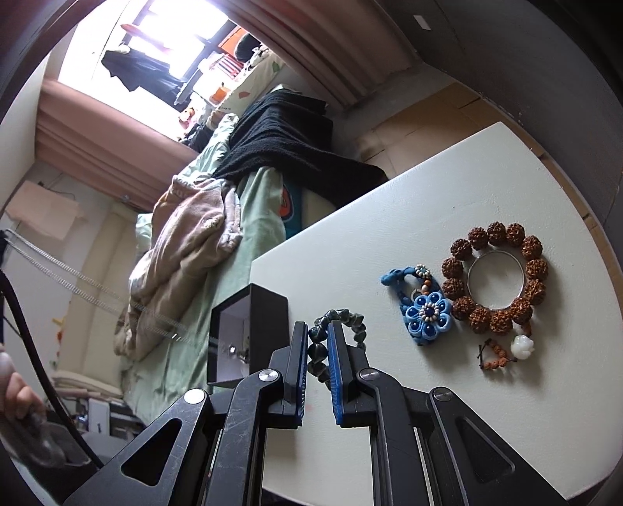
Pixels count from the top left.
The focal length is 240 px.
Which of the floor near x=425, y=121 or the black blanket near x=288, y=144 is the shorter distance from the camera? black blanket
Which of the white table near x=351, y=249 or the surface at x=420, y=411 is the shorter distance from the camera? surface at x=420, y=411
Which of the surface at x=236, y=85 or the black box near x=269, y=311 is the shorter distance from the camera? black box near x=269, y=311
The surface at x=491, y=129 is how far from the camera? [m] 0.176
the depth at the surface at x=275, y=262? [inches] 14.3
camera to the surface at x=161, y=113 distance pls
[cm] 157.3
